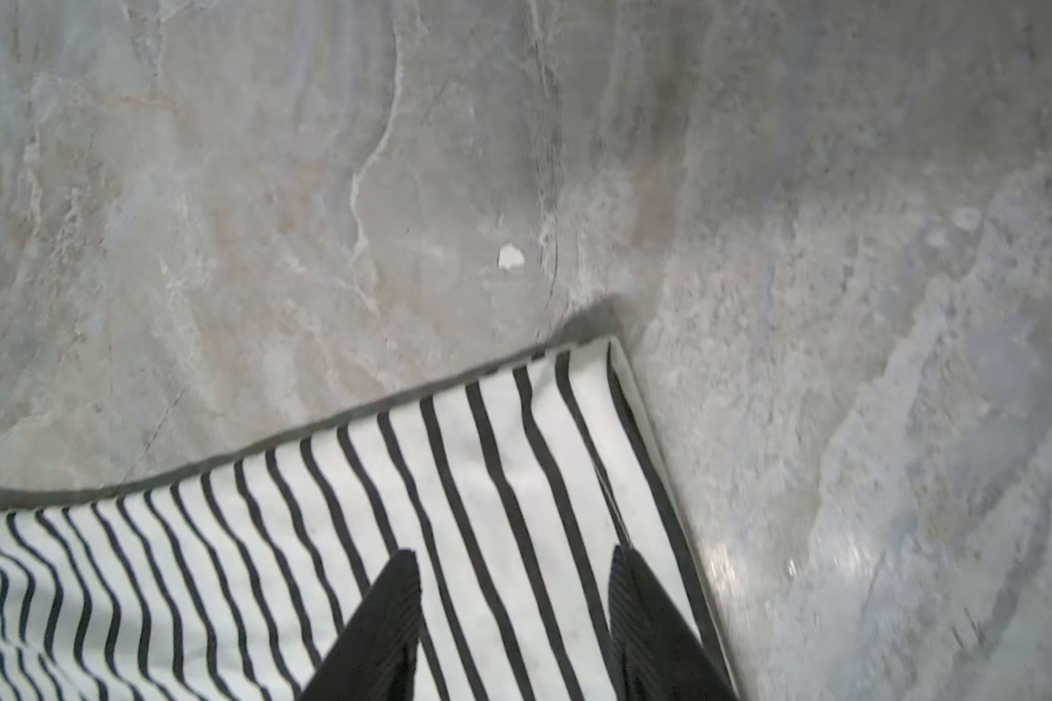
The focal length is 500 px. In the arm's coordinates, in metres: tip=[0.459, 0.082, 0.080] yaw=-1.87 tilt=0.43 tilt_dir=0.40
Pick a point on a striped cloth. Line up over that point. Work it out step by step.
Striped cloth: at (146, 615)
Where the gripper would land: (564, 428)
Offset right in the picture ≈ -0.202 m
Offset up in the picture ≈ -0.115 m
Picture right, in the arm's axes = (cos(yaw), sin(yaw)) = (cos(-1.87), sin(-1.87)) = (-0.295, -0.956)
Picture up, in the arm's axes = (-sin(yaw), cos(yaw)) = (0.956, -0.295)
Move = offset right · picture right + offset up · picture up = -0.202 · (-0.295, -0.956) + (-0.115) · (0.956, -0.295) = (-0.050, 0.227) m
Goal = tip + move = (0.459, 0.082) + (-0.050, 0.227) = (0.409, 0.309) m
Distance to move = √((-0.050)² + 0.227²) = 0.232 m
Lined up already (within 0.02 m)? 0.232 ≥ 0.02, so no
